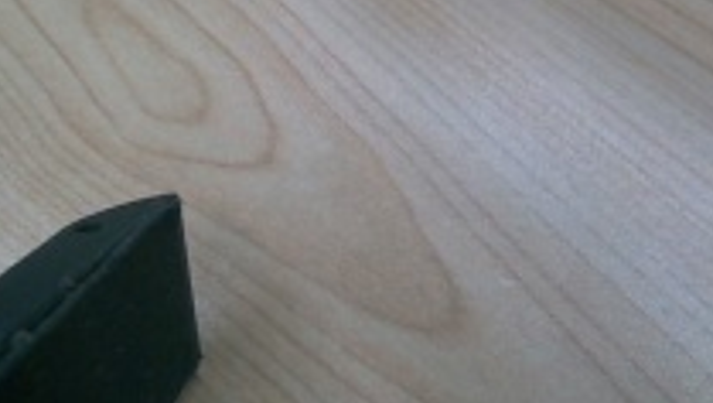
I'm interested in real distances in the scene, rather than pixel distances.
Measured point to point, the spot at pixel (629,213) and the spot at pixel (653,326) are 16 millimetres apart.
By my estimate, the spot at pixel (144,90) is 121 millimetres from the camera.
Relative to the camera, the spot at pixel (233,121) sits at a depth of 116 millimetres.
The camera sees the spot at pixel (629,56) at a depth of 110 millimetres.
When the spot at pixel (653,326) and the spot at pixel (121,155) are compared by camera distance, the farther is the spot at pixel (121,155).
